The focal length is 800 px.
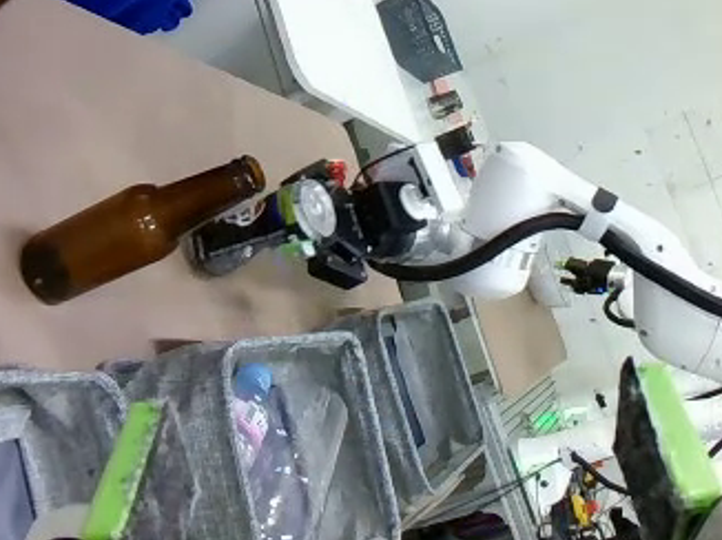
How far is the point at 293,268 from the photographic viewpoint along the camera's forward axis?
953mm

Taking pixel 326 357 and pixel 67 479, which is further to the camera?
pixel 326 357

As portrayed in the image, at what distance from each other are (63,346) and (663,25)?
3.415m

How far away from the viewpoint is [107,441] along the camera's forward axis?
48.8 cm

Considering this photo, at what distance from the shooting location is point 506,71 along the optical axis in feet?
11.975

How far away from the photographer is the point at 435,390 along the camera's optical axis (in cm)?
114.0

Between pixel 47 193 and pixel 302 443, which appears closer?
pixel 47 193

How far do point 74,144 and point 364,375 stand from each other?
0.357 m

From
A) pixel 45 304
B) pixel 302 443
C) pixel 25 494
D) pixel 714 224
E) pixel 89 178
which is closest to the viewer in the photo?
pixel 25 494

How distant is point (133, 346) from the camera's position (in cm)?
63.5

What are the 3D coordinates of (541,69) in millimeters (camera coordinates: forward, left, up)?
(3581, -839, 922)

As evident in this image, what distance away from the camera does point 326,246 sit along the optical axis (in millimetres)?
779

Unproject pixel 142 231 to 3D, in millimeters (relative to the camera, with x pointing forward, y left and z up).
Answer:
(508, 141, 24)

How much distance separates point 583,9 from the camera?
3495 millimetres

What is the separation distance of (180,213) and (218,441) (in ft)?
0.506

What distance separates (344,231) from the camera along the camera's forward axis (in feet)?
2.635

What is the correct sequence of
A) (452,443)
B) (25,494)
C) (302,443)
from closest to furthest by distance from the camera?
1. (25,494)
2. (302,443)
3. (452,443)

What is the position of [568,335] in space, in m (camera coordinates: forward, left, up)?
(3.457, -0.907, -0.297)

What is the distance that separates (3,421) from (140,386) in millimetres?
117

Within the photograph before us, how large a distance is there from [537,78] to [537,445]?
206.3 cm

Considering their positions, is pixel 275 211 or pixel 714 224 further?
pixel 714 224

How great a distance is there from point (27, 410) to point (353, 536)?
40.0 centimetres

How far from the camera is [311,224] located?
72.8 centimetres
